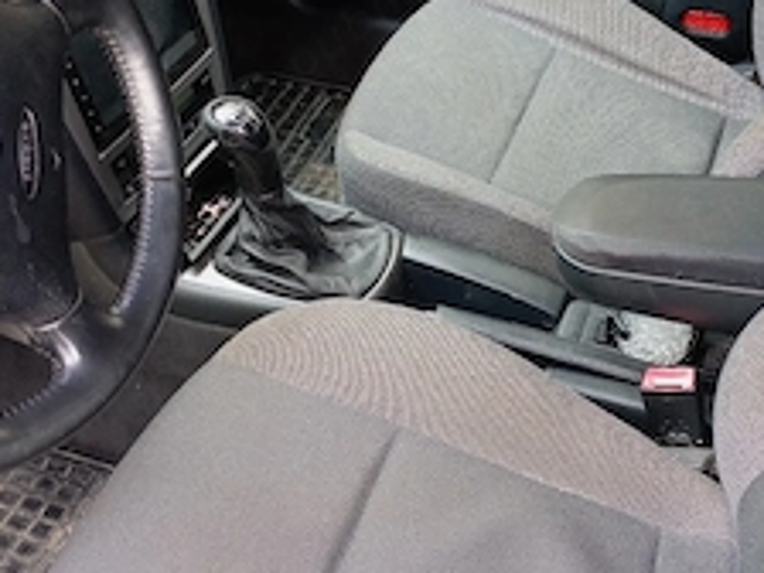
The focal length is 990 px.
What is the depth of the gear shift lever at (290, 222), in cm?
97.0
